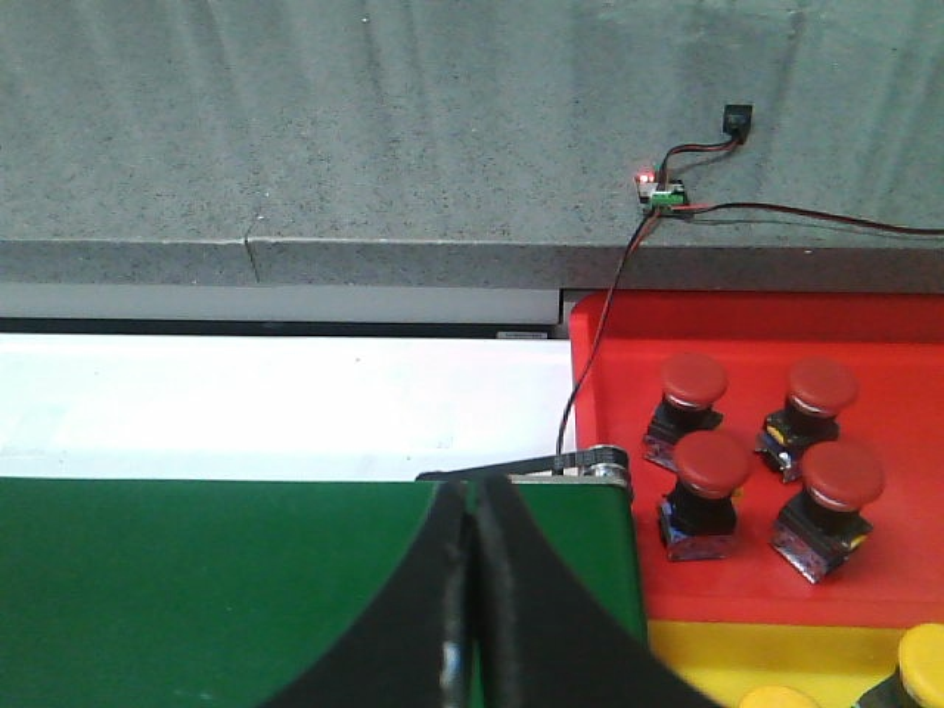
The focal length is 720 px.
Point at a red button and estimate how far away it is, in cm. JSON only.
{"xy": [713, 463], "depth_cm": 37.3}
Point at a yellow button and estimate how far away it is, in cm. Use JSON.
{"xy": [922, 642], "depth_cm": 30.1}
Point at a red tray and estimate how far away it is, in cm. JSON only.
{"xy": [887, 338], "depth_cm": 53.3}
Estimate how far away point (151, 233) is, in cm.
51.1
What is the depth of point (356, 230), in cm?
50.6
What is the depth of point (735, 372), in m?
0.523
